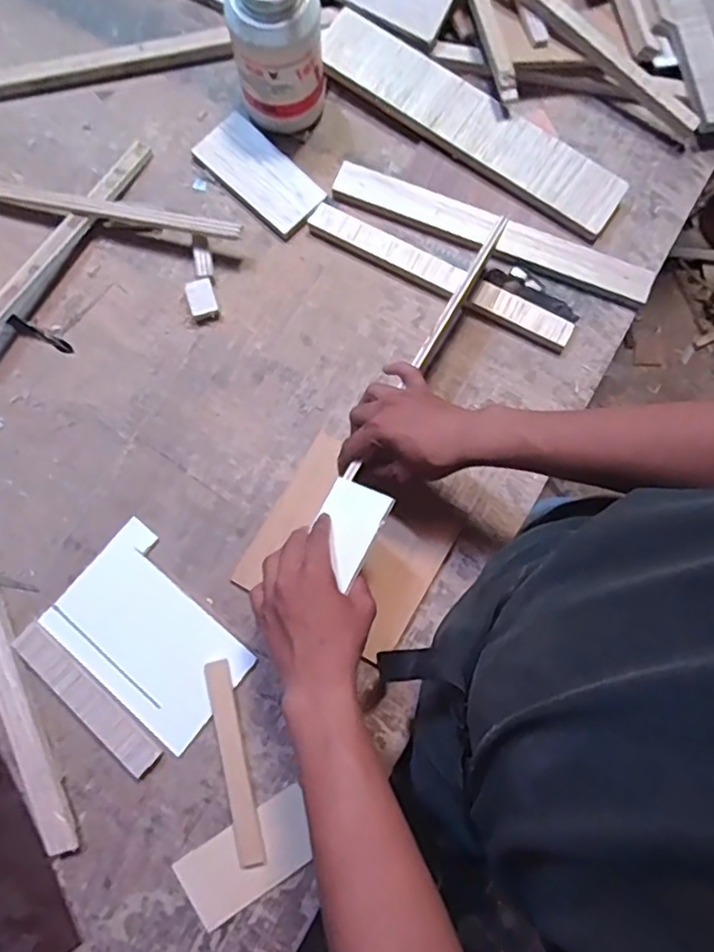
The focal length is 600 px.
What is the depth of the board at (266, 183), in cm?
70.6
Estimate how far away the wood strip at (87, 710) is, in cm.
59.8
